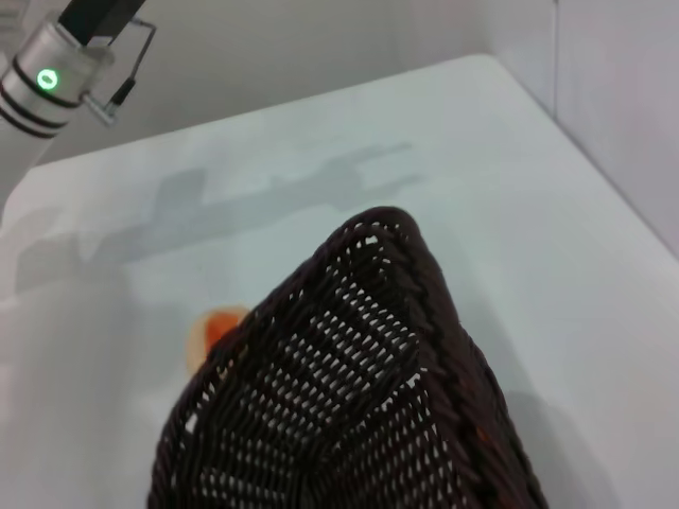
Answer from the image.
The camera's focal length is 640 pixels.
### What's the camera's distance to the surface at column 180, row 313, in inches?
21.5 inches

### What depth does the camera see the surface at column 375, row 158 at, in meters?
0.652 meters

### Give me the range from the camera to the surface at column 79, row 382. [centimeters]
51.5 centimeters

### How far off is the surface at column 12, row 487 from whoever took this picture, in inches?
18.0 inches

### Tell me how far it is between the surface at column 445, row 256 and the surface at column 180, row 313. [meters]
0.228 meters

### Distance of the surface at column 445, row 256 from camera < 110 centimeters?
yes

